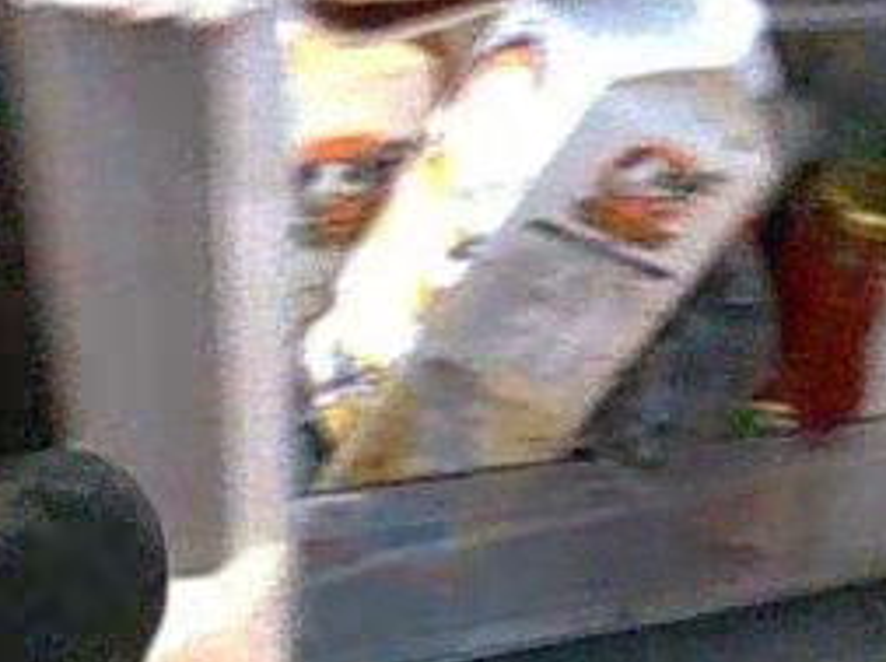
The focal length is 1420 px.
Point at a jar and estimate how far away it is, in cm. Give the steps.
Pixel: (859, 222)
Edge pixels: (791, 397), (878, 167)
Size in the image = √((878 − 791)² + (397 − 167)²) = 246 px
Actual size ≈ 8.1 cm
Depth = focal length × actual size / size in the image = 1420 × 8.1 / 246 = 46.8 cm
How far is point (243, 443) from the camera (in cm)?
22.9
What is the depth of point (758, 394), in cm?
48.3
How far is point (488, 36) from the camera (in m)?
0.400
